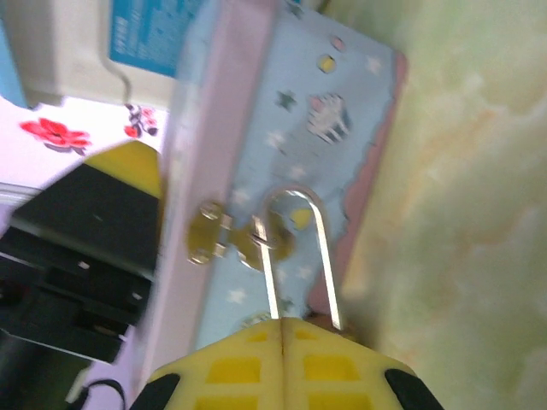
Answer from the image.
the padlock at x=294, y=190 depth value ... 0.120 meters
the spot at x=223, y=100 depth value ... 0.106 meters
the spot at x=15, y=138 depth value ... 0.644 meters
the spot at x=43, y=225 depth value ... 0.125 meters
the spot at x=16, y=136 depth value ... 0.638 meters
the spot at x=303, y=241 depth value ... 0.130 meters
